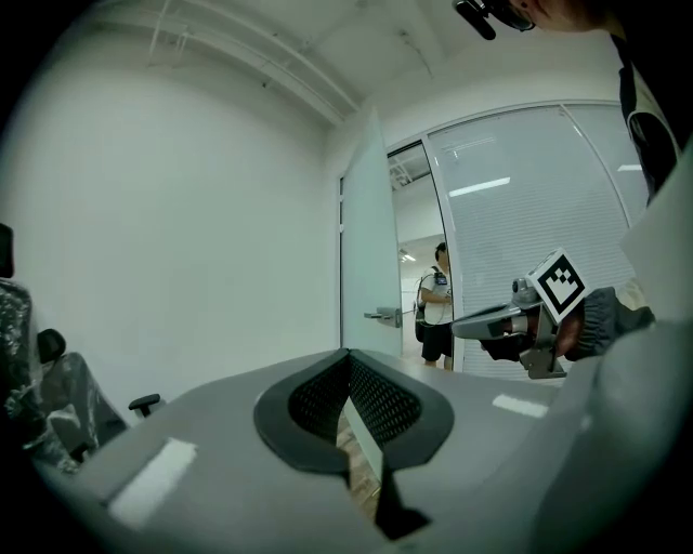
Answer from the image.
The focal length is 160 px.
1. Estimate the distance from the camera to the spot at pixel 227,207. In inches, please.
34.6in
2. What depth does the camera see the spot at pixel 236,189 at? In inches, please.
36.3in
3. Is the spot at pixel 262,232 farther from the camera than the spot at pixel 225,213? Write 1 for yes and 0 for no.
1
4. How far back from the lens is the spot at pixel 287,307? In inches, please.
44.4in
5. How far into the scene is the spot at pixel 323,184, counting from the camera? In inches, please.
62.0in
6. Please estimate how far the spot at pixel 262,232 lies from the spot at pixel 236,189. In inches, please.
13.9in
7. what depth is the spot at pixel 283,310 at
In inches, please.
43.3in
